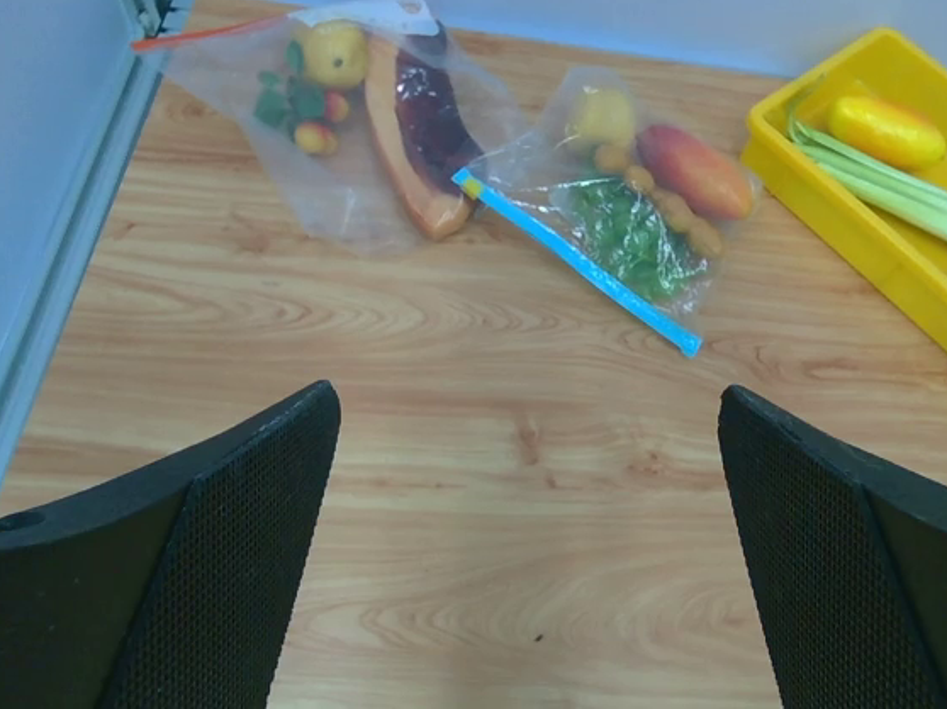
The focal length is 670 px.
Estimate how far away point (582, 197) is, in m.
0.524
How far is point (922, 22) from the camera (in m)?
0.673
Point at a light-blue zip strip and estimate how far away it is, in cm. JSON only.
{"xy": [688, 343], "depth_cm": 50.5}
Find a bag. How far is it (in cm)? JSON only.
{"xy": [360, 107], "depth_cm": 54.2}
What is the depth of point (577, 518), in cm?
44.4
